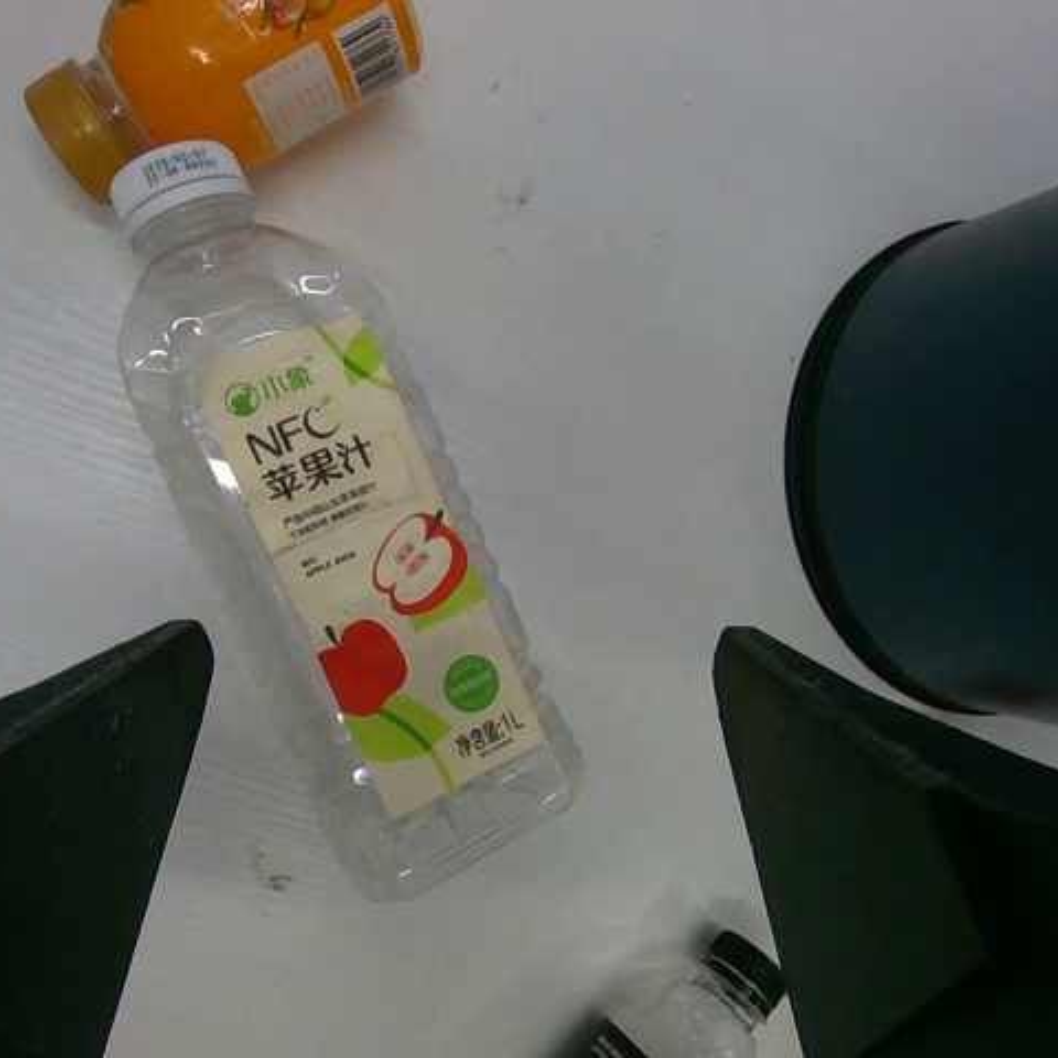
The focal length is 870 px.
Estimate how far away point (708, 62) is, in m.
0.360
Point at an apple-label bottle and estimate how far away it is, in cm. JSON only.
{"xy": [278, 402], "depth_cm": 23.2}
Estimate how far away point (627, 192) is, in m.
0.349
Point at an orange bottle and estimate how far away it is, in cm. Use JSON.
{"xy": [250, 76], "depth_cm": 25.0}
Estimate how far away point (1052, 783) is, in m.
0.079
